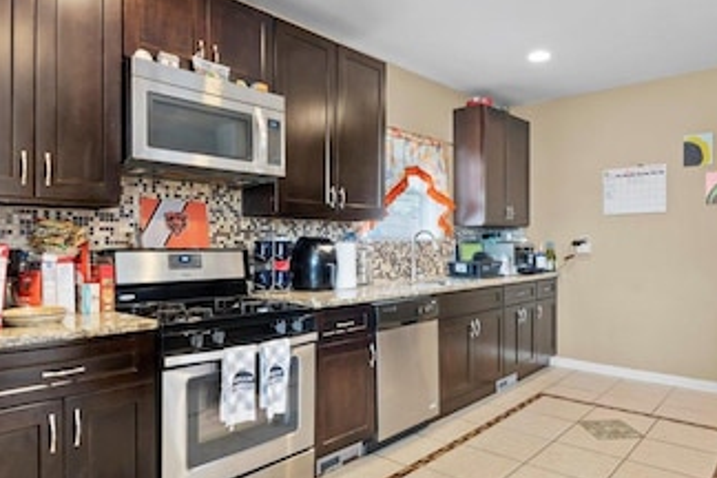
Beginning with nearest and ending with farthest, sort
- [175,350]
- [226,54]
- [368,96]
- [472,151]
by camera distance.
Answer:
1. [175,350]
2. [226,54]
3. [368,96]
4. [472,151]

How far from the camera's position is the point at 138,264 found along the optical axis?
2.42m

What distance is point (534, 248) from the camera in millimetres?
4924

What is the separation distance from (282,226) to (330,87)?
2.99 ft

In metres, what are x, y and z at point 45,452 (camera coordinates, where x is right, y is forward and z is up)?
(-1.02, 1.69, -0.71)

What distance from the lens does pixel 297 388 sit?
2.38 meters

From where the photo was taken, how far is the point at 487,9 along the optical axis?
3.06 m

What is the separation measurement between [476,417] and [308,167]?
2037mm

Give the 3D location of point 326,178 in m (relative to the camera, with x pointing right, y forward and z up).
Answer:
(-0.18, 3.10, 0.36)

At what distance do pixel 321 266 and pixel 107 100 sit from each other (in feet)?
4.83

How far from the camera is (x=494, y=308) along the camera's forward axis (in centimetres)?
382

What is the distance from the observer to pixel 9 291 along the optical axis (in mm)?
2091

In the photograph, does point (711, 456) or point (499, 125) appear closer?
point (711, 456)

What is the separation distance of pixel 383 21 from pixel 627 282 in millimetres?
3047

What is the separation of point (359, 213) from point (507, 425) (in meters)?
1.70

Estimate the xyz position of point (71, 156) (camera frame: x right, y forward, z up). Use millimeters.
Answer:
(-1129, 2091, 321)

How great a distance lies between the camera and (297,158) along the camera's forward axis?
2947 mm

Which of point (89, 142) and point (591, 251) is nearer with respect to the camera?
point (89, 142)

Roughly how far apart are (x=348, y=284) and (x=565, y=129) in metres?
2.88

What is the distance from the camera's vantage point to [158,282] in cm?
248

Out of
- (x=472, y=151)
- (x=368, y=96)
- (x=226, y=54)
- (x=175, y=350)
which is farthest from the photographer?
(x=472, y=151)

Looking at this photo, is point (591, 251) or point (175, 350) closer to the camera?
point (175, 350)

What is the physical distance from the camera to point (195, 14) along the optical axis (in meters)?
2.48
